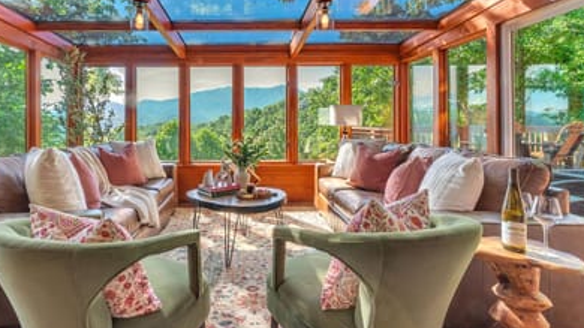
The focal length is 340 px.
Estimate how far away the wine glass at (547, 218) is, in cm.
154.1
